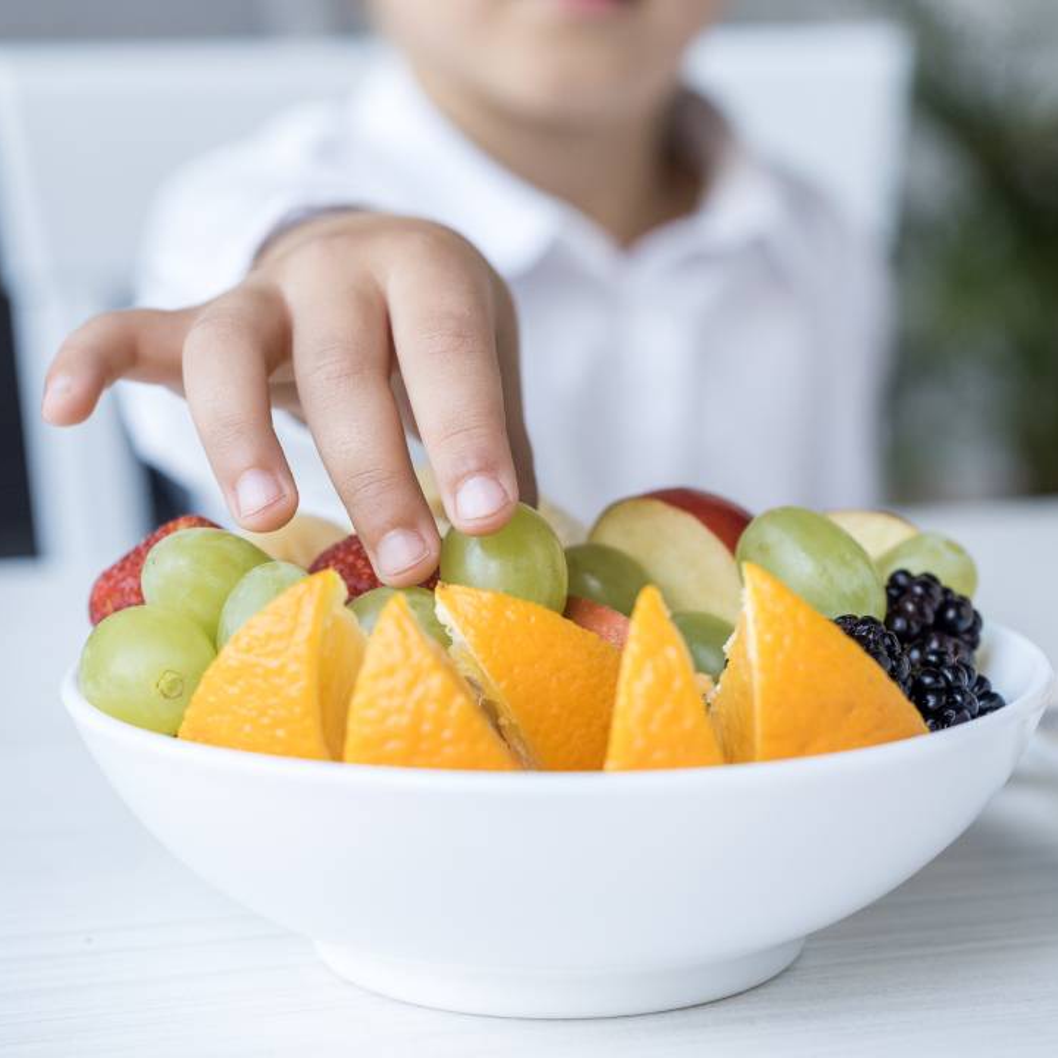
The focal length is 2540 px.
1. Please tell me whether the red apple slice near 681,547 or the white bowl near 569,855 is farther from the camera.
I'd go with the red apple slice.
2. Say the depth of the point at 584,731. (in mm)
479 millimetres, roughly.
3. If I'm looking through this camera, how far away is the orange slice near 804,684? (in mm)
About 460 millimetres.
4. From this vantage point, how far off is the point at 686,795? (in mm)
About 442 millimetres from the camera.
